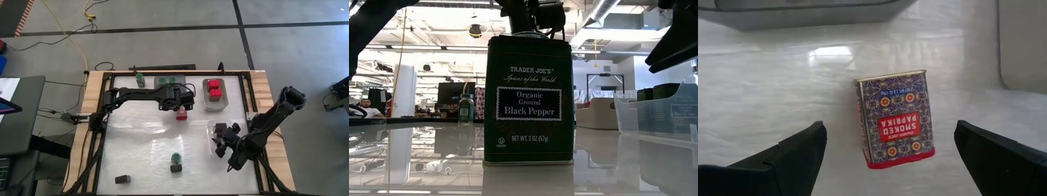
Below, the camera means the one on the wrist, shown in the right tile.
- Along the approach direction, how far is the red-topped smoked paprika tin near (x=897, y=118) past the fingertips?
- 4.6 cm
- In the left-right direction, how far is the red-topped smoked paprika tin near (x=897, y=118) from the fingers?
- 1.0 cm right
